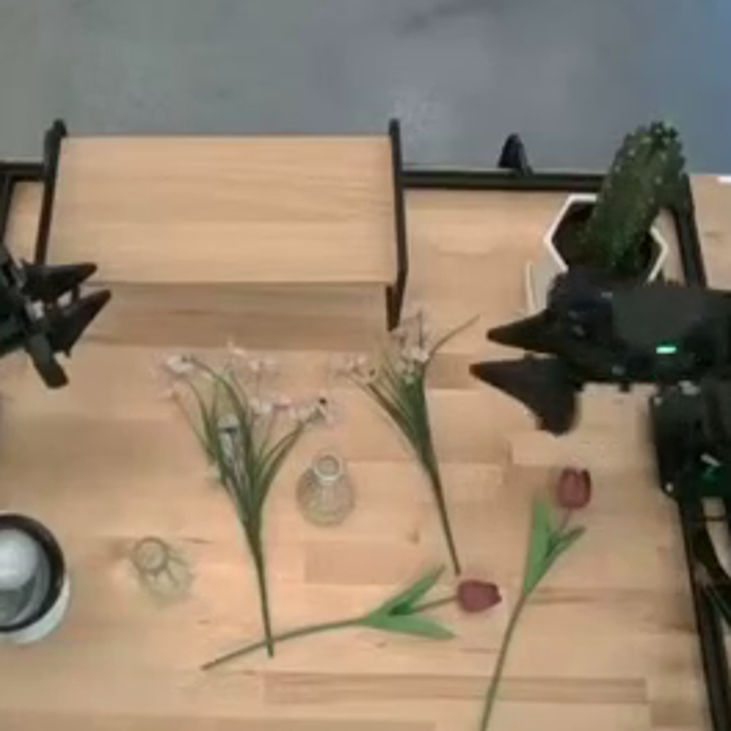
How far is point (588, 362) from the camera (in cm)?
79.9
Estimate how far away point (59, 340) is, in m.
0.88
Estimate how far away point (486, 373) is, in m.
0.84
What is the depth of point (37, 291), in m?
0.94
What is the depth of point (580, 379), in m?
0.81
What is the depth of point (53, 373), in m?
0.86
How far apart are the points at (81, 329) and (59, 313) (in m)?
0.03
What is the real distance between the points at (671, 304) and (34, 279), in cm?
62.2
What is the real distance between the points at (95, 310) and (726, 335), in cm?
59.8
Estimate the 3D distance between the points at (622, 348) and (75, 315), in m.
0.53
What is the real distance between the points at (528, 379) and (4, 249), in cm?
56.0
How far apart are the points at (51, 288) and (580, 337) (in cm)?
54.6
